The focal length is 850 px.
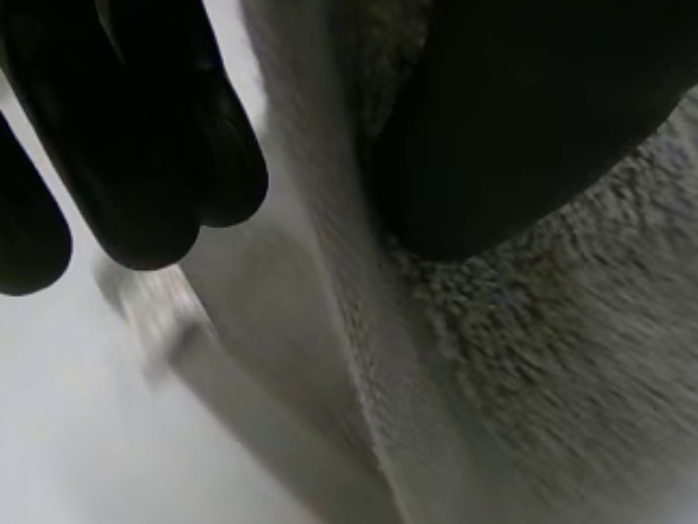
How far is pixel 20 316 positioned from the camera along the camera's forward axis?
0.396 meters

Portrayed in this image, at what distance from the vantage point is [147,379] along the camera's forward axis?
313mm

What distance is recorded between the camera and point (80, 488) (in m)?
0.289

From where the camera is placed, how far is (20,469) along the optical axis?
0.314 m

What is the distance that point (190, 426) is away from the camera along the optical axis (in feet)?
0.938

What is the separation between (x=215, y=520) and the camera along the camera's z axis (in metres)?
0.253

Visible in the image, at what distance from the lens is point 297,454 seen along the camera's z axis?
0.845 feet

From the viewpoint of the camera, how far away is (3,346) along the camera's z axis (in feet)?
1.268

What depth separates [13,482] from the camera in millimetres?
311
